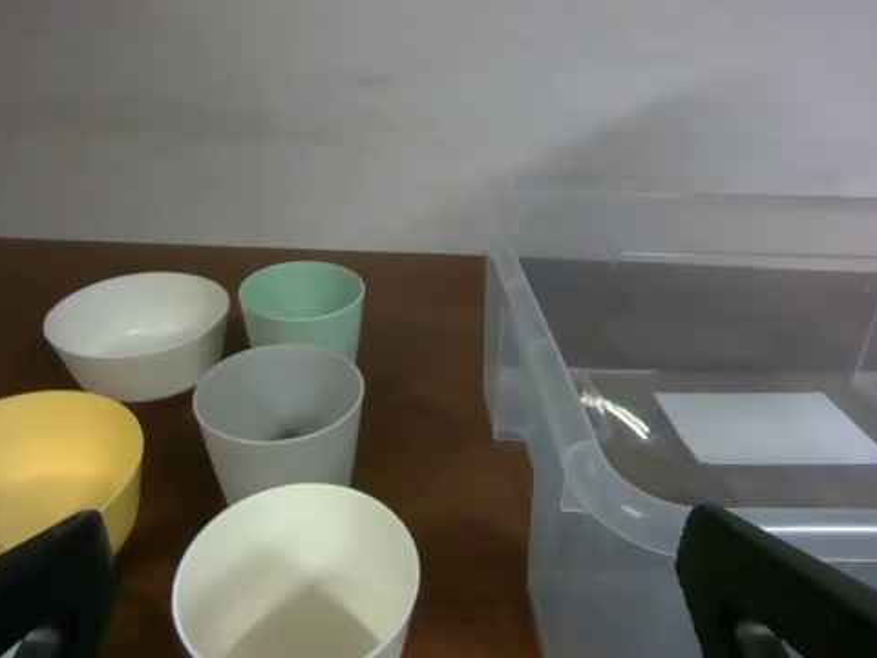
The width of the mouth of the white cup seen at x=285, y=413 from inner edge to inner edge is 70 millimetres.
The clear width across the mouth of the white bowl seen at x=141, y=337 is 110 millimetres.
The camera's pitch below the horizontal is 30°.
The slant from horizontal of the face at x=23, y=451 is 76°.
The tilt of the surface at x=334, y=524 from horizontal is 78°.
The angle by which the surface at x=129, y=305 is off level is 66°.
